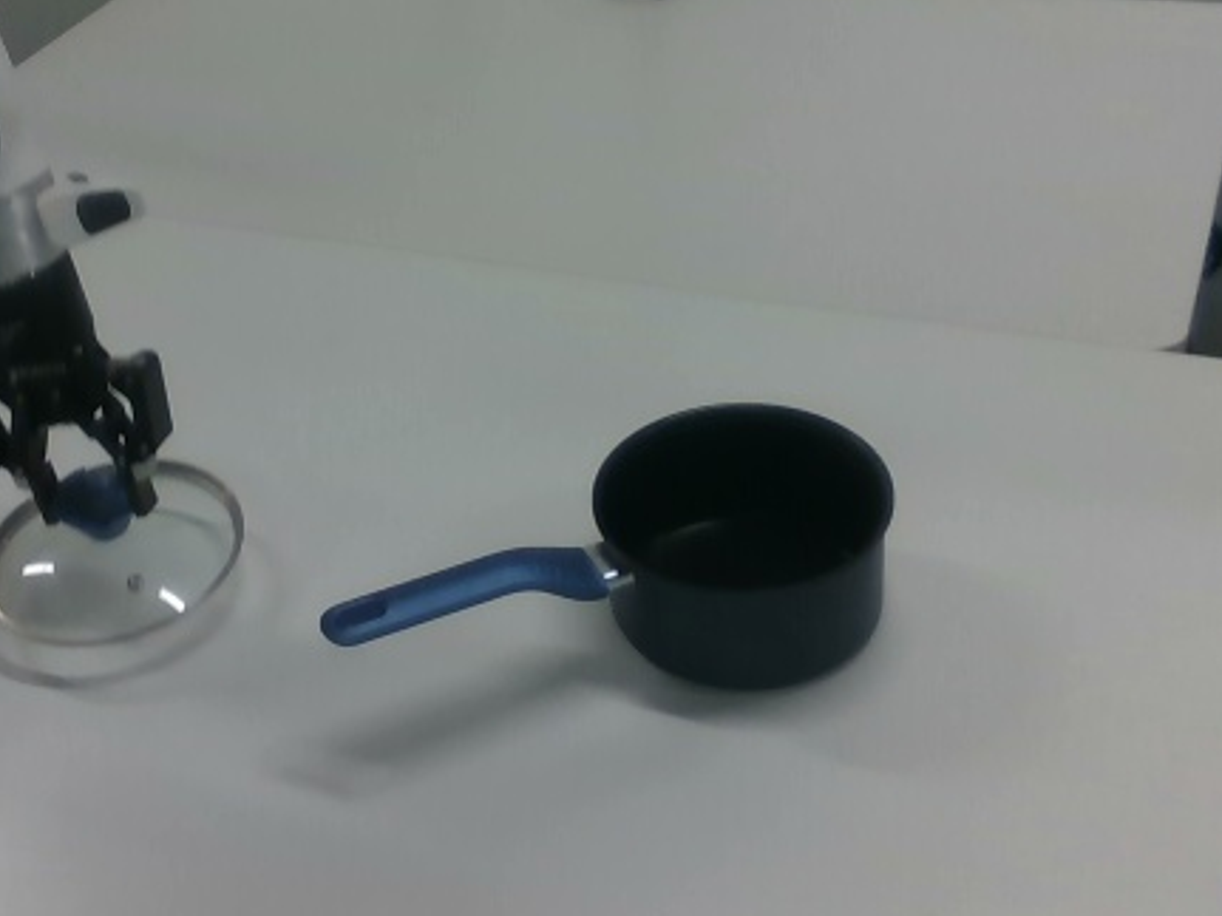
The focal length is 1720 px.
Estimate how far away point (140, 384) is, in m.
1.02
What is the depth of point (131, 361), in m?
1.03
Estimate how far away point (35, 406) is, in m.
1.05
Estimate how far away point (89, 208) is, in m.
1.00
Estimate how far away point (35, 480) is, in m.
1.07
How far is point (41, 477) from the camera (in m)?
1.08
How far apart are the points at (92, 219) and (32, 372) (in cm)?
10.4
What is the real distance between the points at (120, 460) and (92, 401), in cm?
4.1
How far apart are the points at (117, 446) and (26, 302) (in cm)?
10.9
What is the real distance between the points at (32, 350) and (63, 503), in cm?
13.8
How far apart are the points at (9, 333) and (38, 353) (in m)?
0.02
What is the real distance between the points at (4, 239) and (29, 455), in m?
0.16
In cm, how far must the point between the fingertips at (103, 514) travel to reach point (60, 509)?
3.0
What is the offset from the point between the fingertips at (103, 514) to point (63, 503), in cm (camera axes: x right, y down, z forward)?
-2.8, -0.6, 1.3
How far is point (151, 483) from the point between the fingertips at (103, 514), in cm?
4.6
